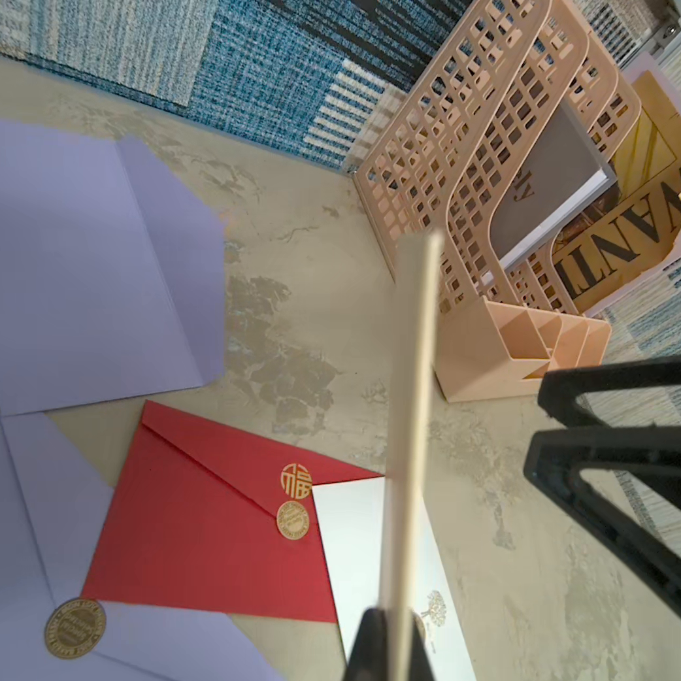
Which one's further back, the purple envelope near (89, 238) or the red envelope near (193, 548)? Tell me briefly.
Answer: The more distant is the purple envelope.
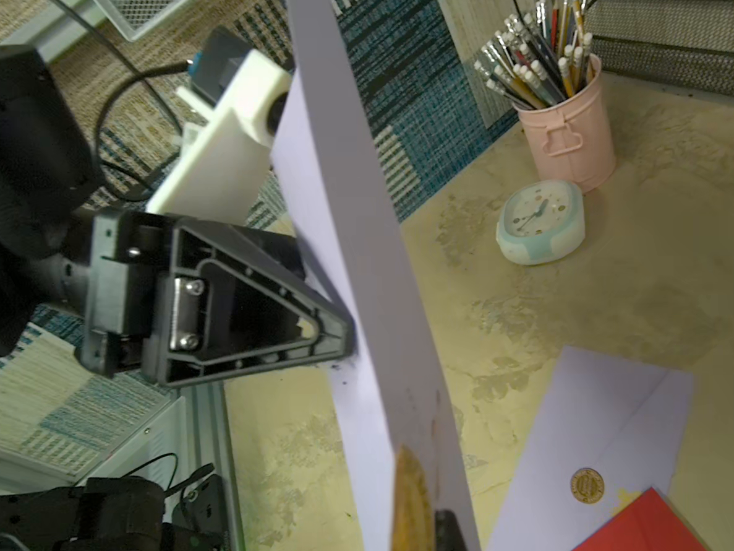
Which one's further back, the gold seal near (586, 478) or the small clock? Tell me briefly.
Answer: The more distant is the small clock.
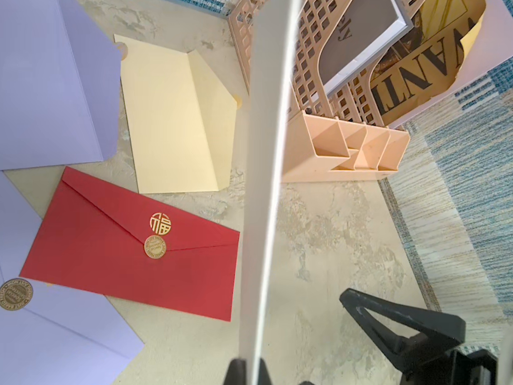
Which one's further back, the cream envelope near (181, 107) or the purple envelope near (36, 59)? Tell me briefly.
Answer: The more distant is the cream envelope.
